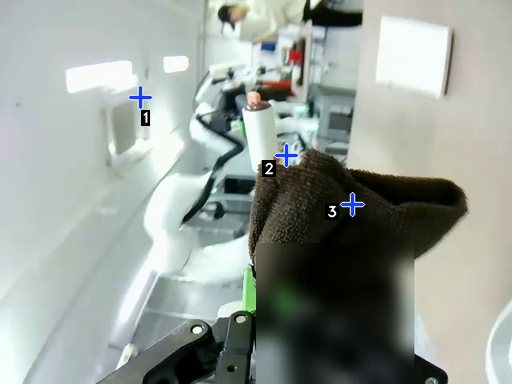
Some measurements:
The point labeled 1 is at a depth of 3.1 meters.
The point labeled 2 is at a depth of 3.3 meters.
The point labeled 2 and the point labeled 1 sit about 1.8 meters from each other.
